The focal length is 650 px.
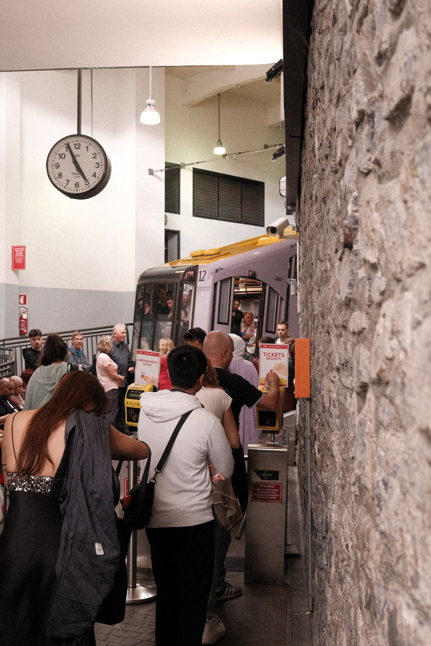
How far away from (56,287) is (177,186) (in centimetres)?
513

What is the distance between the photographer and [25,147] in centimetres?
1462

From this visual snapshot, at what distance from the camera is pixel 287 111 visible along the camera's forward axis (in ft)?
13.6

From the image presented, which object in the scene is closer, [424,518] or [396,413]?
[424,518]

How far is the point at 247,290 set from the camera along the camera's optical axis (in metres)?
11.8

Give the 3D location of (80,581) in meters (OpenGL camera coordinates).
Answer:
(-0.52, -1.00, -2.53)

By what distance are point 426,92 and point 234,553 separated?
5331 mm

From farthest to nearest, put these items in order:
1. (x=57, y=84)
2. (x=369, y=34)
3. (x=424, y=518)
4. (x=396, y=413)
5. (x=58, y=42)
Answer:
(x=57, y=84), (x=58, y=42), (x=369, y=34), (x=396, y=413), (x=424, y=518)

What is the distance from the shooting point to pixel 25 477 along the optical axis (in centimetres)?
261

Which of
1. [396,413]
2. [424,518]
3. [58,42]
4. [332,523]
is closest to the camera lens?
[424,518]

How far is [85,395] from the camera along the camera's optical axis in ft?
8.92

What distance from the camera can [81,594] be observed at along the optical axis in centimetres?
253

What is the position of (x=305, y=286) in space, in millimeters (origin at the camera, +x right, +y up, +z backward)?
(726, 297, -5258)

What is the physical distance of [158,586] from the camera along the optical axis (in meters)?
3.32

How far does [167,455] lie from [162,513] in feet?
0.95

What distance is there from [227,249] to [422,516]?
37.2 feet

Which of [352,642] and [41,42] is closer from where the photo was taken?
[352,642]

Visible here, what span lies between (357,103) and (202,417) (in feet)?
6.98

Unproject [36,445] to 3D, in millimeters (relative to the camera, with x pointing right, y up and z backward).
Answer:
(-713, -489, -2613)

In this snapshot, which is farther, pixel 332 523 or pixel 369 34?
pixel 332 523

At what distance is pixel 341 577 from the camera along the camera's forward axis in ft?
6.49

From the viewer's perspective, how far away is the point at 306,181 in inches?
176

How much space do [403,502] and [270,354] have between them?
4.28m
